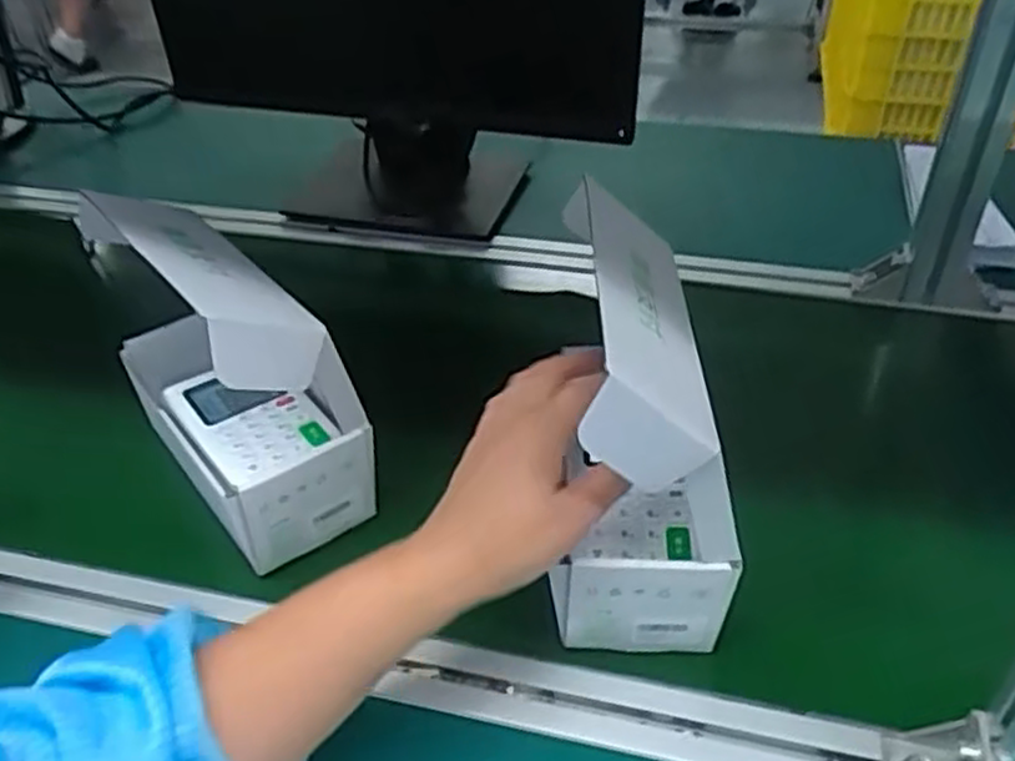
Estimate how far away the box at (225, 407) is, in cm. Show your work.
Endpoints: (100, 192), (286, 564)
Physical size: about 26.8 cm
Apparent size = sqrt((286 - 100)^2 + (564 - 192)^2) = 416 px
Focal length: about 890 px
Distance = focal length * physical size / apparent size = 890 * 26.8 / 416 = 57.3 cm
